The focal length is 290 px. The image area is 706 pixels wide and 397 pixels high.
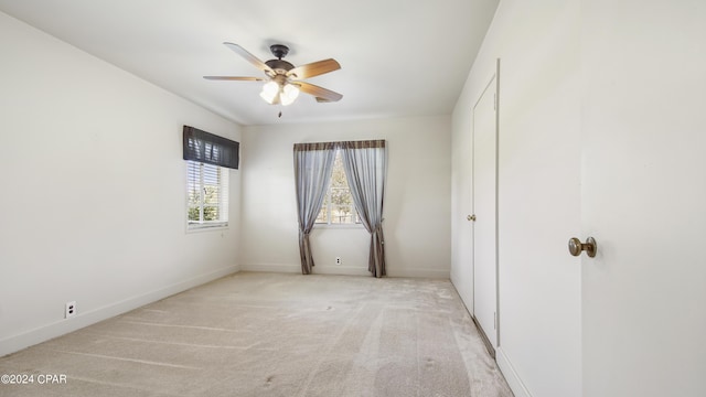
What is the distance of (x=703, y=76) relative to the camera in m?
0.48

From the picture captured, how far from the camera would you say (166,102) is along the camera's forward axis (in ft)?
11.8

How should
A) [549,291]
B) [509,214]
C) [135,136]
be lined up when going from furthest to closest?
[135,136] > [509,214] > [549,291]

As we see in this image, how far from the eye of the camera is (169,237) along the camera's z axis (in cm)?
362

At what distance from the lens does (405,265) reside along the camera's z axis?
464 cm

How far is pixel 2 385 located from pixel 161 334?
880 mm

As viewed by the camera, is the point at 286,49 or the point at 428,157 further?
the point at 428,157

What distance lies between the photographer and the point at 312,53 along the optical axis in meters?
2.70

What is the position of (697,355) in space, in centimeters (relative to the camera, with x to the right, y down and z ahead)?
(56, 26, 48)

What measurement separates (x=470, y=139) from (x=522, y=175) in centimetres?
152

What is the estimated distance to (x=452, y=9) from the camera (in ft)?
6.95

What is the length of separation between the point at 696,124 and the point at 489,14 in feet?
6.99

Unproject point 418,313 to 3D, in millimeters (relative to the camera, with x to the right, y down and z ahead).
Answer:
(672, 1179, 3018)

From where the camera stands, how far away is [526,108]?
1.59 m

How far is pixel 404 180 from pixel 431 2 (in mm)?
2845

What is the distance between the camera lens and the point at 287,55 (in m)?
2.73

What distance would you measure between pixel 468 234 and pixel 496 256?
107 centimetres

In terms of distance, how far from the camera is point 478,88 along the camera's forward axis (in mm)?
2717

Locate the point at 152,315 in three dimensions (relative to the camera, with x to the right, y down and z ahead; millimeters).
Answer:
(-2009, 1179, 2959)

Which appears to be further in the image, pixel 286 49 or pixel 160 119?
pixel 160 119

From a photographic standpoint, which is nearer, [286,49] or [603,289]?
[603,289]

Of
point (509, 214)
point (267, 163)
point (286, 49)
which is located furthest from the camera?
point (267, 163)

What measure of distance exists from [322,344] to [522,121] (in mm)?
2110
